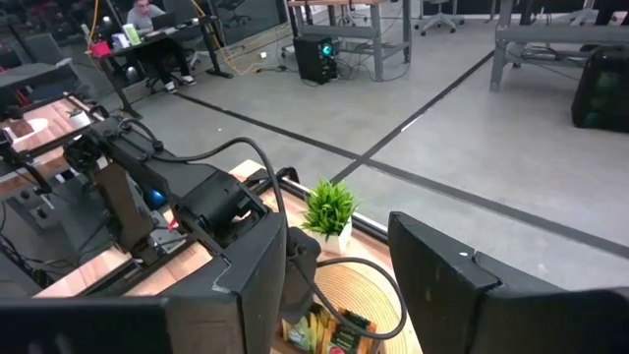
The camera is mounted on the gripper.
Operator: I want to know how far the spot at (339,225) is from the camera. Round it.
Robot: Somewhere near 2 ft.
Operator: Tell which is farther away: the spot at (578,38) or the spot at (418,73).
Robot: The spot at (418,73) is more distant.
